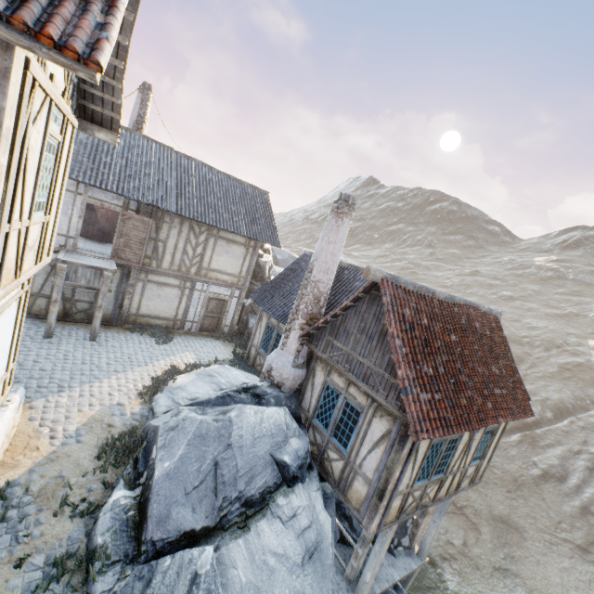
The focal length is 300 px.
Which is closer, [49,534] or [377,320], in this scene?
[49,534]

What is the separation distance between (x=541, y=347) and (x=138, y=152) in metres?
50.4

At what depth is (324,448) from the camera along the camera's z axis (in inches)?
343

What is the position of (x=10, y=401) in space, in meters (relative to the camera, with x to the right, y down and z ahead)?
(-6.12, 2.23, 6.35)

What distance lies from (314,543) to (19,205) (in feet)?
26.8

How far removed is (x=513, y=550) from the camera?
19.3 m

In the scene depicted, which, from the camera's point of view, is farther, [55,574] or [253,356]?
[253,356]

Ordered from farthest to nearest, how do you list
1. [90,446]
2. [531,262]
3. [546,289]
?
[531,262], [546,289], [90,446]

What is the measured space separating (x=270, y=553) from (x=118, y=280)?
12105 mm

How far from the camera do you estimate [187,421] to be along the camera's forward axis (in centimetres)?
691

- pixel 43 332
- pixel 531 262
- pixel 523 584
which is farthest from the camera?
pixel 531 262

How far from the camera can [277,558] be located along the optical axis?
19.0 ft

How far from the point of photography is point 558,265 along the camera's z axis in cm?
7044

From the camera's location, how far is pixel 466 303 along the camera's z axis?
10438 millimetres

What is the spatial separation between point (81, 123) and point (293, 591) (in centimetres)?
1036

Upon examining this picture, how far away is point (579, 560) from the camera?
1878cm

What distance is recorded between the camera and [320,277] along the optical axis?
9664 millimetres

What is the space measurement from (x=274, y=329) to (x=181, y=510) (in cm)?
799

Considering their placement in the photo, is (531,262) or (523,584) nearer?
(523,584)

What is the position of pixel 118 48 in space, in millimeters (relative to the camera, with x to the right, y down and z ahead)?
(-3421, -4754, 5688)

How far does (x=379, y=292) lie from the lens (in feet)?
26.0

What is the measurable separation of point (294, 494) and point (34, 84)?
29.4 feet

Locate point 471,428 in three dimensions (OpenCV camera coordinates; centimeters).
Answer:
(446, 335, 758)
